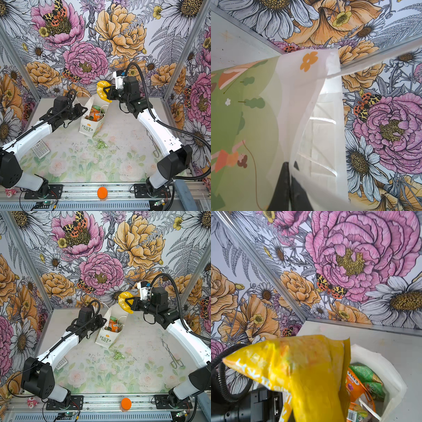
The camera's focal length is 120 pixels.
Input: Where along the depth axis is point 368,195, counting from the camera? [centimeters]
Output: I'd estimate 70.4 centimetres.
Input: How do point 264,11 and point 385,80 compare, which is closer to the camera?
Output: Pretty sure it's point 264,11.
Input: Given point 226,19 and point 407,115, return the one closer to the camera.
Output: Point 226,19 is closest.
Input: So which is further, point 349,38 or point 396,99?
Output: Probably point 396,99.
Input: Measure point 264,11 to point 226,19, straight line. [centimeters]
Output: Close to 11.9 centimetres.
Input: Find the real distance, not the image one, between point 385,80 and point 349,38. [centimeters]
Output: The distance is about 29.5 centimetres.
